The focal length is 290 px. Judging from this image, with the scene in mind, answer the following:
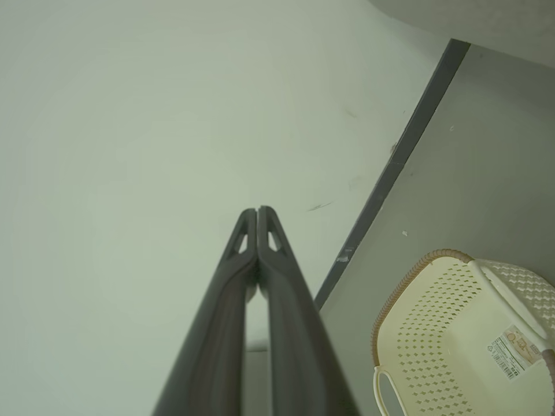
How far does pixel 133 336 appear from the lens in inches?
26.93

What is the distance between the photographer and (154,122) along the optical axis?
513mm

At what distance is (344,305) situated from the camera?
804 millimetres

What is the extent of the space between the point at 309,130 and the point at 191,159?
24.9cm

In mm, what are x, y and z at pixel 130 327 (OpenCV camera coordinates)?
(-376, 306, 671)

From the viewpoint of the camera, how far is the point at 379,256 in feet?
2.351

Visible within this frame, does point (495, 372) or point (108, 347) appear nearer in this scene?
point (495, 372)

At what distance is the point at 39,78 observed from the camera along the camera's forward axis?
16.91 inches

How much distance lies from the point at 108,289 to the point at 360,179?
2.117 ft

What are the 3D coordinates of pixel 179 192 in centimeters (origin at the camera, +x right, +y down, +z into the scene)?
(-20.3, -3.2, 57.8)

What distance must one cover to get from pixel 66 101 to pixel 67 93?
0.041 ft

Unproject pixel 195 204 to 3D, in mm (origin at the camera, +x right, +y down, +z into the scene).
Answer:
(-176, -7, 598)

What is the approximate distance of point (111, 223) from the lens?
558 millimetres

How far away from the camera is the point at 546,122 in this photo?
417 mm

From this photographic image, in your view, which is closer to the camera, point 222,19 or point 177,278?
point 222,19

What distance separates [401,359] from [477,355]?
10.3cm

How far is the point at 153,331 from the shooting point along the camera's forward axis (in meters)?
0.697

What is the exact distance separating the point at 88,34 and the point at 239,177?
1.140ft

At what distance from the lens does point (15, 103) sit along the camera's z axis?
0.429 metres

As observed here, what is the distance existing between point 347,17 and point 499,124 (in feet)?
1.009
